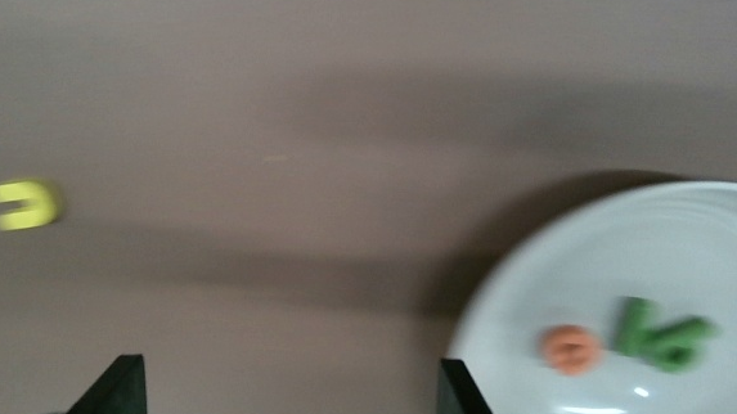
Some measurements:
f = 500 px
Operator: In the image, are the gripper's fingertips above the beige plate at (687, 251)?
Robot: No.
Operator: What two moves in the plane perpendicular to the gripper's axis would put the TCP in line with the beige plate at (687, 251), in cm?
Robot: You'd move 18.6 centimetres right and 2.0 centimetres up.
